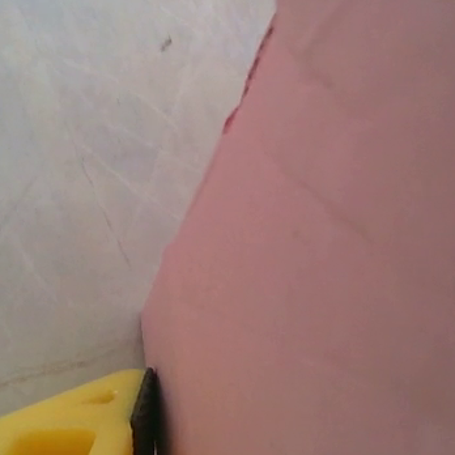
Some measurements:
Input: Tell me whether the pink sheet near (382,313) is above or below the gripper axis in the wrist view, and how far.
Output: Up by 0.037 meters.
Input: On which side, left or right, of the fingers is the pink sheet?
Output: Right.
